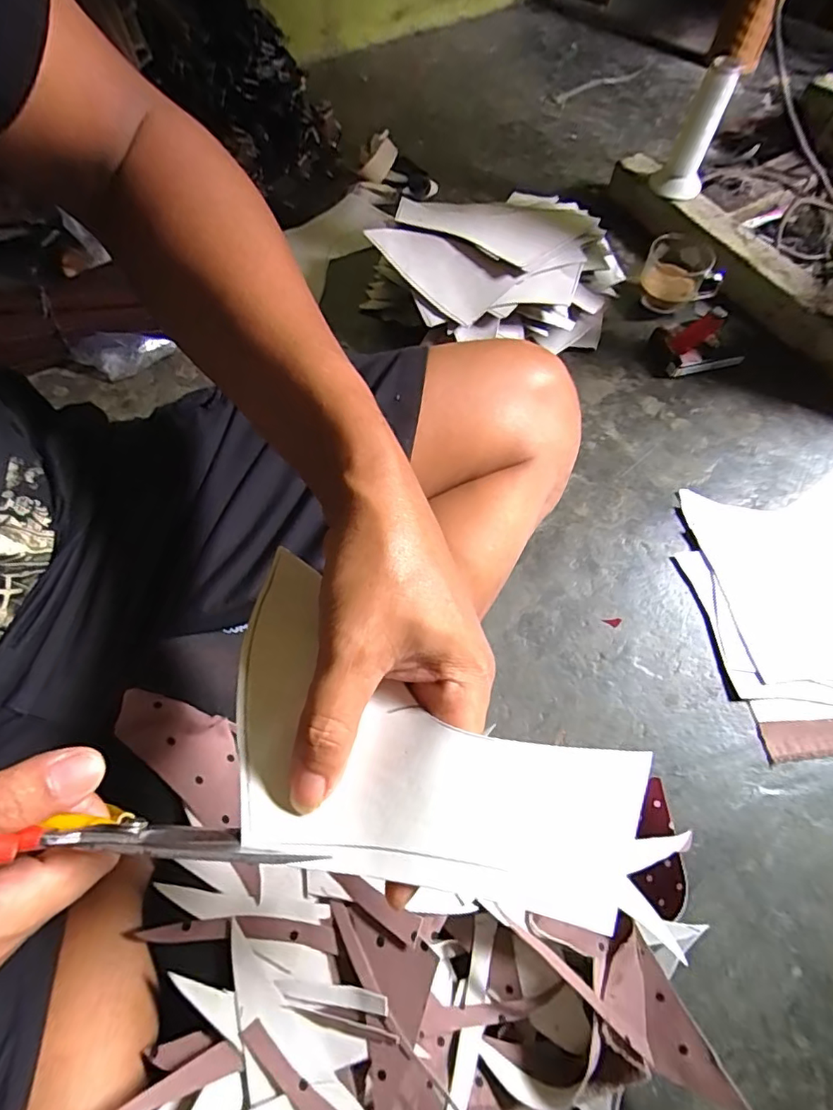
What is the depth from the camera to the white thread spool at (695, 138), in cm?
63.0
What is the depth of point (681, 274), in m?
0.618
